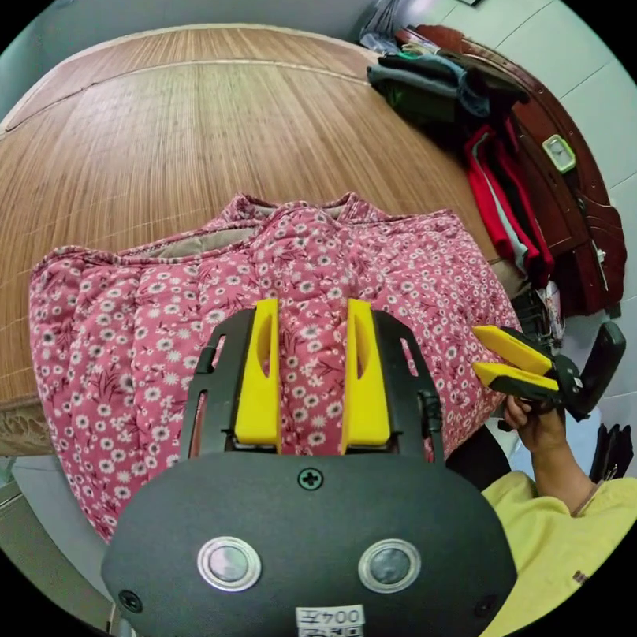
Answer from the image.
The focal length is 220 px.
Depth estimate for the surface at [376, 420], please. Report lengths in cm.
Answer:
7 centimeters.
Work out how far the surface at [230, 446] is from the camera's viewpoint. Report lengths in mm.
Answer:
61 millimeters.
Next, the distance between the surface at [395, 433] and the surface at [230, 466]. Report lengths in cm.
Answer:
5 centimeters.
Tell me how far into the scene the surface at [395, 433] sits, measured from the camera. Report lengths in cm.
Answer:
7 centimeters.
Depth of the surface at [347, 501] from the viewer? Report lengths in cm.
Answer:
4 centimeters.
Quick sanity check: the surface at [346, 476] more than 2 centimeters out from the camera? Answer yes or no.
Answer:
Yes.
